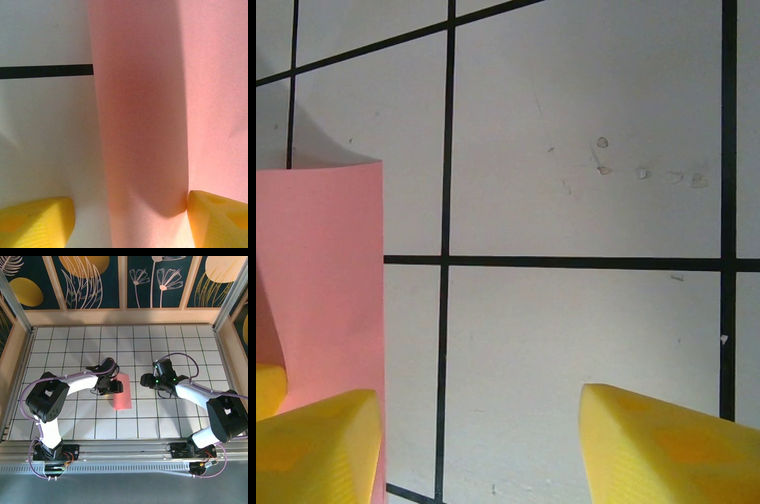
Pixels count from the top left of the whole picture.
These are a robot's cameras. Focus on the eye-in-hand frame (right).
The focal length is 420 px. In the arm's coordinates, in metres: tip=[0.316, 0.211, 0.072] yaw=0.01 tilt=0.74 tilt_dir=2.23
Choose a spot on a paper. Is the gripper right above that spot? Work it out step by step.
Paper: pixel (306, 282)
Going straight down, the gripper lands at: (560, 368)
Offset right in the image ≈ -0.130 m
Offset up in the image ≈ 0.034 m
Image right, in the arm's axes = (cos(yaw), sin(yaw)) = (cos(0.01), sin(0.01)) = (1.000, 0.010)
Image up, in the arm's axes = (-sin(yaw), cos(yaw)) = (-0.010, 1.000)
Move = offset right · image right + offset up · image up = -0.130 · (1.000, 0.010) + 0.034 · (-0.010, 1.000) = (-0.130, 0.033) m
Goal = tip + move = (0.316, 0.211) + (-0.130, 0.033) = (0.186, 0.244) m
Distance to move = √((-0.130)² + 0.033²) = 0.134 m
Lined up (within 0.02 m)? 0.134 ≥ 0.02, so no
